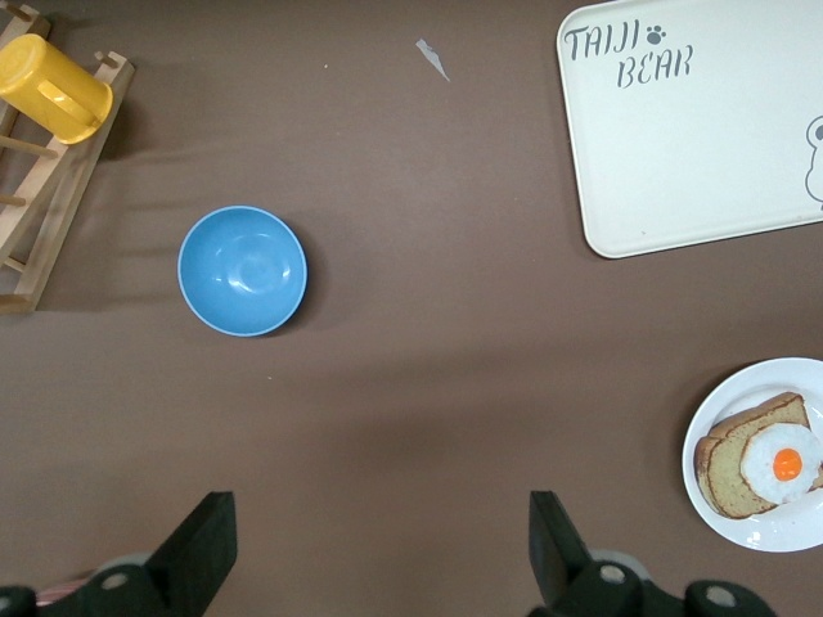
The real width of the blue bowl at (241, 264) is roughly 13 centimetres.
